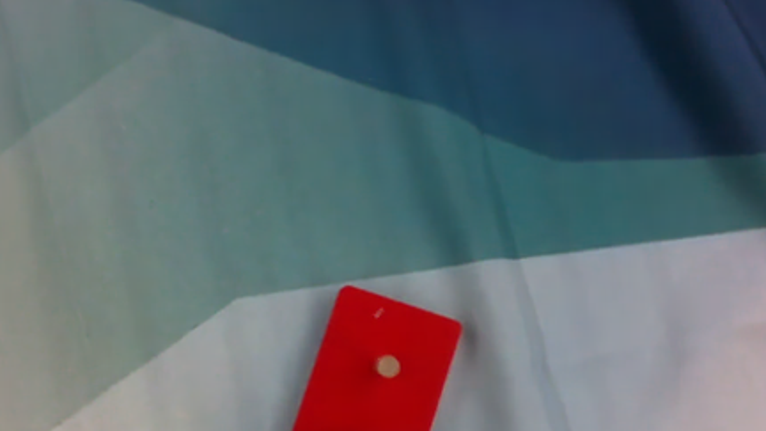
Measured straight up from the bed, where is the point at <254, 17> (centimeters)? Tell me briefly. Relative to the bed, the height of the point at <254, 17> is 0.0 cm.
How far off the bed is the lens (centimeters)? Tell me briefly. The camera is 37.6 cm above the bed.
